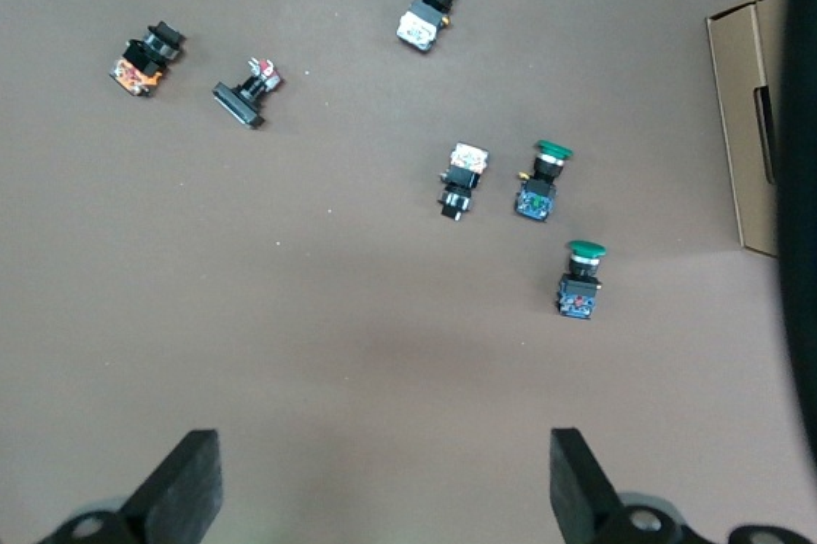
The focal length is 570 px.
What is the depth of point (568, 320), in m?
0.620
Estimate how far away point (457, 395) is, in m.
0.640
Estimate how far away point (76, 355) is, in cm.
64.8
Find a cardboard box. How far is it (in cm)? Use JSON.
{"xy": [744, 34], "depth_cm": 51.0}
